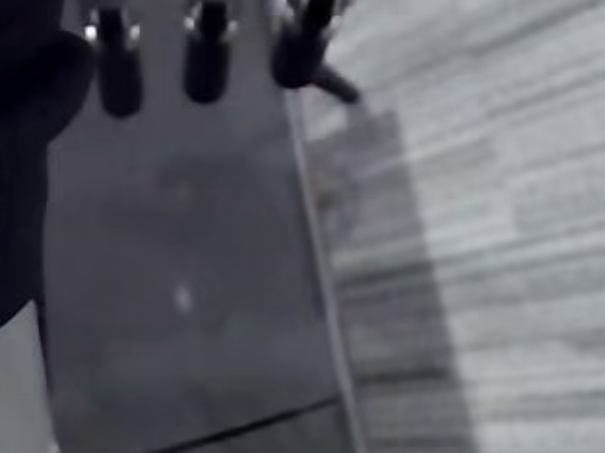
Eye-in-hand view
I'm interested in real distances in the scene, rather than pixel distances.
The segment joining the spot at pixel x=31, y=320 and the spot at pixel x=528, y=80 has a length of 59.6 cm.
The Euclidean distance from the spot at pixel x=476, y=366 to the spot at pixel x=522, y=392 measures 4.5 cm.
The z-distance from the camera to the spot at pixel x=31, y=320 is 7.3 cm.
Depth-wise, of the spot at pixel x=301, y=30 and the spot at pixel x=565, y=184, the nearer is the spot at pixel x=301, y=30.
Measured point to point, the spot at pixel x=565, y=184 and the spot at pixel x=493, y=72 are 13.0 cm apart.
